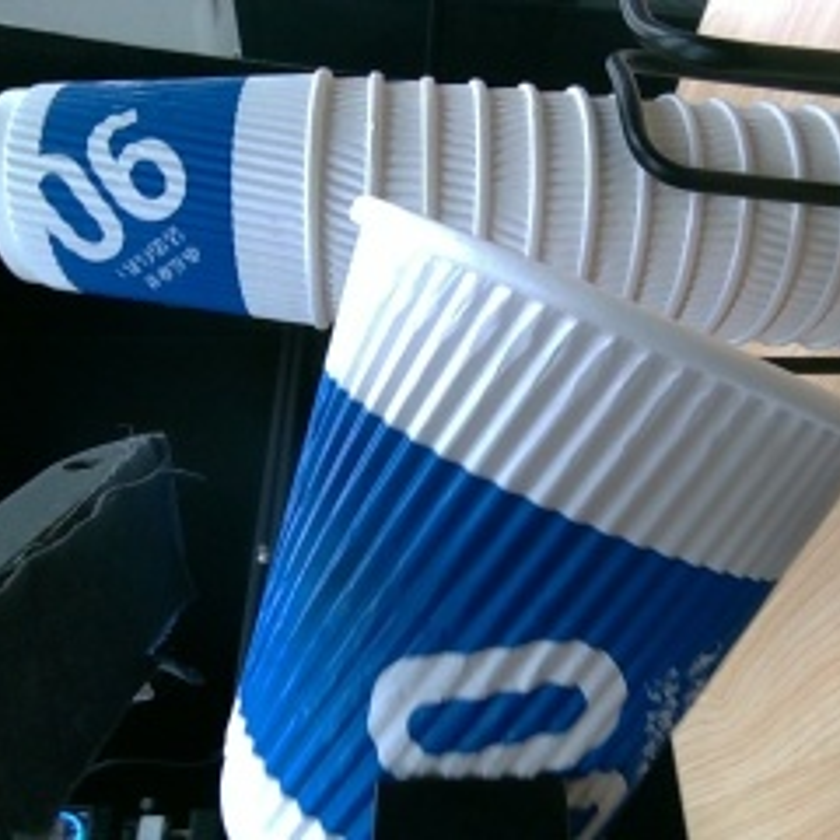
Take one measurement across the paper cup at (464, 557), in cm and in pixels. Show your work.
Actual span ≈ 5.2 cm
Edges: (288, 515), (744, 626)
Apparent span = √((744 − 288)² + (626 − 515)²) = 469 px
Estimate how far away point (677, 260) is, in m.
0.22
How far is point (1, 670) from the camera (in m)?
0.07
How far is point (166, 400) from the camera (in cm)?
133.5
